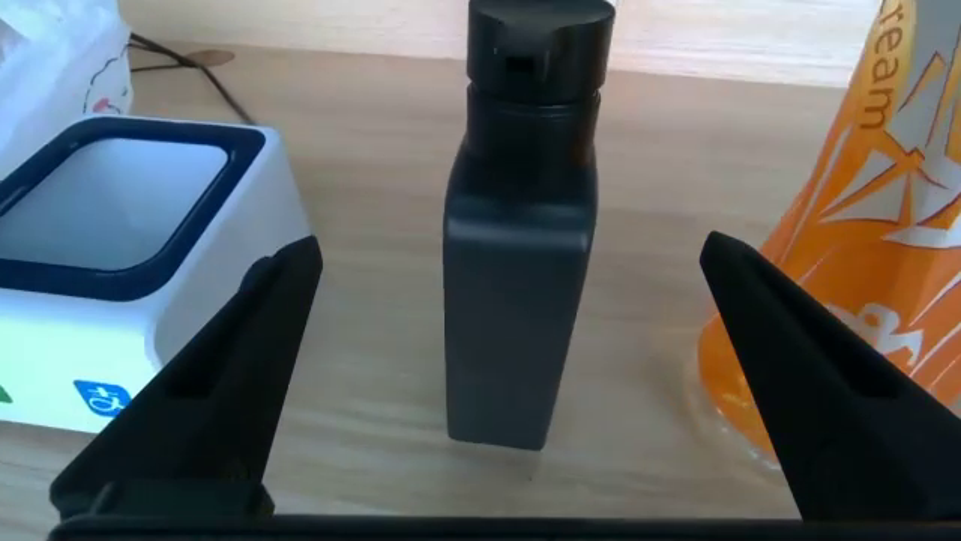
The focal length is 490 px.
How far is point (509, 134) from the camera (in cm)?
10.2
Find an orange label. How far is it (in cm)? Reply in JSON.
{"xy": [855, 286], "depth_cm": 12.5}
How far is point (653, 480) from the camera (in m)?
0.169
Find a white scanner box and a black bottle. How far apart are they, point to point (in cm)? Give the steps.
White scanner box: at (119, 286), depth ≈ 14.8 cm
Black bottle: at (523, 257), depth ≈ 10.7 cm
Offset across the image ≈ 11.9 cm
Depth offset = 14.8 - 10.7 = 4.1 cm
Distance = √(offset across the image² + depth offset²) = √(11.9² + 4.1²) = 12.6 cm
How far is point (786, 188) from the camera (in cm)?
30.2
